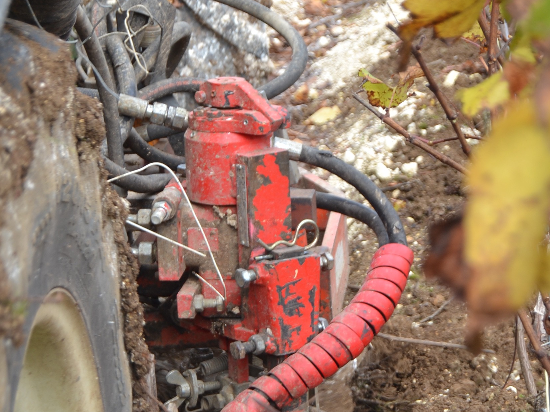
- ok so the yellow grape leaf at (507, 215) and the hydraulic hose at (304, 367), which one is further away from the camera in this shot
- The hydraulic hose.
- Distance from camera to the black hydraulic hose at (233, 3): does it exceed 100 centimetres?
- Yes.
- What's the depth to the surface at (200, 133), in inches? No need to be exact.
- Approximately 70 inches.
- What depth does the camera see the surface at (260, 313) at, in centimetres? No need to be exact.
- Approximately 180 centimetres.
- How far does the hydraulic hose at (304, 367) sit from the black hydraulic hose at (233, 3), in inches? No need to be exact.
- Approximately 33 inches.
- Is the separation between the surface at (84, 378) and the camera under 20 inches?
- No.
